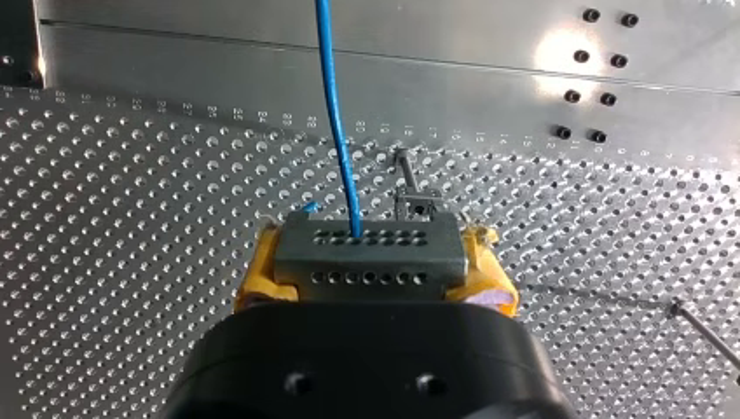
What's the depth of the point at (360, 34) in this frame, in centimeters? 42.2cm
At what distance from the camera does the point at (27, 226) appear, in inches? 18.4in
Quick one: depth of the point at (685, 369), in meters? 0.543m
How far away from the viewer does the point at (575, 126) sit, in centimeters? 44.8cm
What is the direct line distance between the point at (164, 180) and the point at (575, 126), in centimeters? 36.0cm
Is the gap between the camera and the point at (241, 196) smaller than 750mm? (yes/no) yes
